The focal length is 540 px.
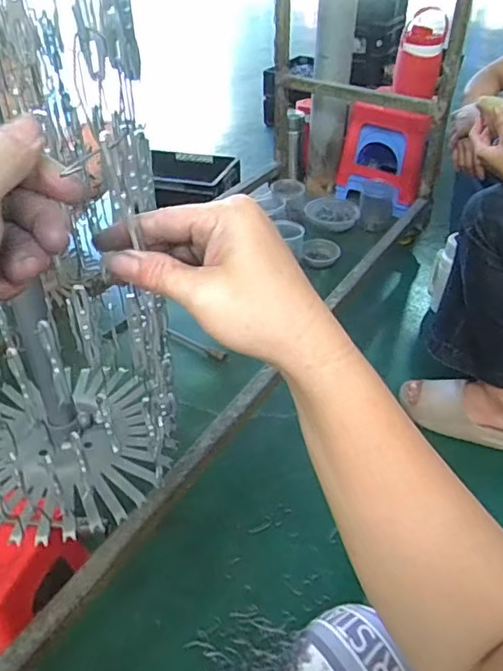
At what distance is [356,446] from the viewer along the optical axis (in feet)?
0.88

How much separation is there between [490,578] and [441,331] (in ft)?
2.65

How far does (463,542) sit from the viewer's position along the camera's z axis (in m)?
0.28

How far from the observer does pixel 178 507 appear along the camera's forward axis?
91.3 centimetres

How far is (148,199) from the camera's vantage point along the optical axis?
378mm

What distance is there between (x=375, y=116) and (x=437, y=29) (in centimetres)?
29.5

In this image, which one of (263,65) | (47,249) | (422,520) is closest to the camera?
(47,249)

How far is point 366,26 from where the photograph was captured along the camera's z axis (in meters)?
2.08

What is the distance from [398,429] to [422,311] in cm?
116.0

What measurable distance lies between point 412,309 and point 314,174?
708 mm

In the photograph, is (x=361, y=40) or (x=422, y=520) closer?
(x=422, y=520)

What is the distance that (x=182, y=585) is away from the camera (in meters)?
0.83

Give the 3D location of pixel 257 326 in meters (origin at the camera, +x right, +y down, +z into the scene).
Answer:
(0.003, -0.004, 0.251)

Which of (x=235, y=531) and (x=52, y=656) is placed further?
(x=235, y=531)

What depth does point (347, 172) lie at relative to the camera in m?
1.84

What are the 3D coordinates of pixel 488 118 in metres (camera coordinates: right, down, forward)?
(0.385, -0.352, 0.842)

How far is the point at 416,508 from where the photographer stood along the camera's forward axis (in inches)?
10.93

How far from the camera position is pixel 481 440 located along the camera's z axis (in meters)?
1.04

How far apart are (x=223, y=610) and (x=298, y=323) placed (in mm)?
690

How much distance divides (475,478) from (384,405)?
86.6 centimetres

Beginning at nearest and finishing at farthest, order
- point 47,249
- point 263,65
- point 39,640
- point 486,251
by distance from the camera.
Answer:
point 47,249 < point 39,640 < point 486,251 < point 263,65

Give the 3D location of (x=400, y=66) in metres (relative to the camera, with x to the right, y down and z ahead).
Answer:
(0.471, -0.850, 1.642)

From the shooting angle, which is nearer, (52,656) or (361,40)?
(52,656)
